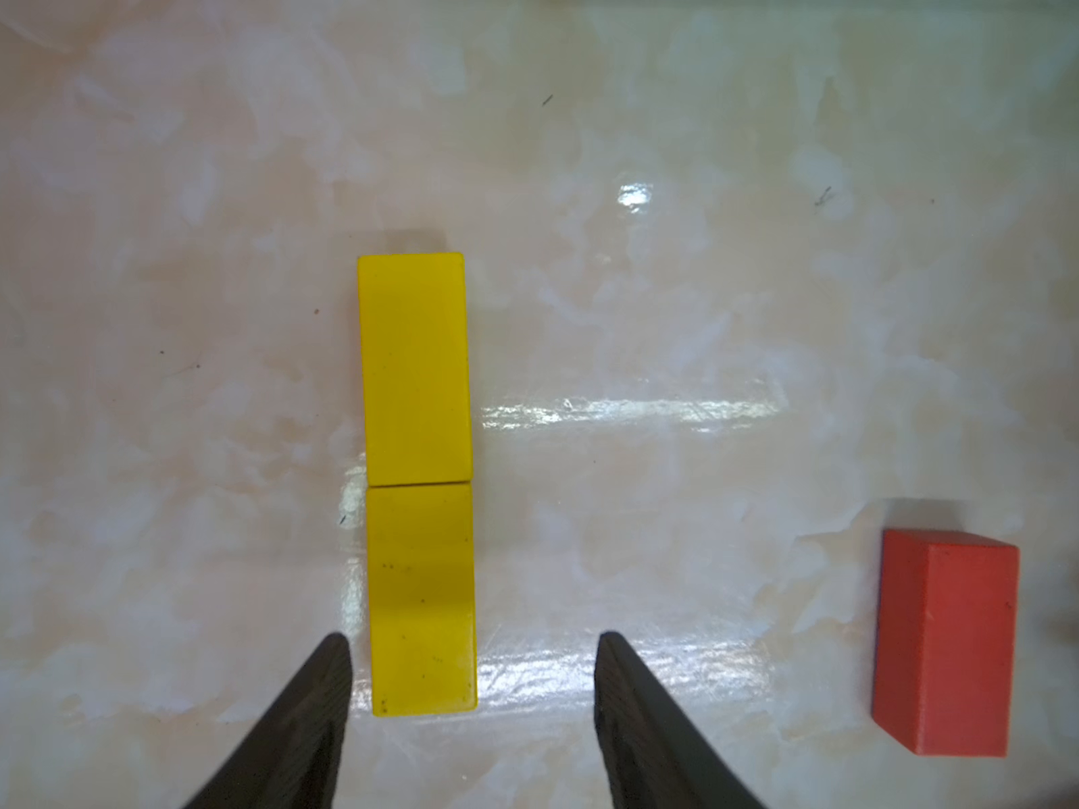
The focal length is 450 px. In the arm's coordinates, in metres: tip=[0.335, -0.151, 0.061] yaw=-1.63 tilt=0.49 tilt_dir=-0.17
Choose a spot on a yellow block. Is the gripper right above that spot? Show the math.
Yellow block: at (423, 596)
Where the gripper would land: (471, 590)
Error right in the picture ≈ -0.014 m
Error up in the picture ≈ -0.002 m
Picture right, in the arm's axes = (cos(yaw), sin(yaw)) = (cos(-1.63), sin(-1.63)) = (-0.059, -0.998)
Picture up, in the arm's axes = (-sin(yaw), cos(yaw)) = (0.998, -0.059)
Move = error right * picture right + error up * picture up = -0.014 * (-0.059, -0.998) + (-0.002) * (0.998, -0.059) = (-0.001, 0.014) m
New position = tip + move = (0.335, -0.151) + (-0.001, 0.014) = (0.334, -0.137) m
Length of the move = sqrt((-0.001)^2 + 0.014^2) = 0.014 m
Lined up (within 0.02 m)? 0.014 < 0.02, so yes
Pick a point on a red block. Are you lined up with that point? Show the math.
Red block: at (945, 645)
Where the gripper would land: (471, 590)
Error right in the picture ≈ 0.139 m
Error up in the picture ≈ -0.019 m
Picture right, in the arm's axes = (cos(yaw), sin(yaw)) = (cos(-1.63), sin(-1.63)) = (-0.059, -0.998)
Picture up, in the arm's axes = (-sin(yaw), cos(yaw)) = (0.998, -0.059)
Move = error right * picture right + error up * picture up = 0.139 * (-0.059, -0.998) + (-0.019) * (0.998, -0.059) = (-0.027, -0.138) m
New position = tip + move = (0.335, -0.151) + (-0.027, -0.138) = (0.308, -0.289) m
Length of the move = sqrt((-0.027)^2 + (-0.138)^2) = 0.141 m
Lined up (within 0.02 m)? 0.141 >= 0.02, so no
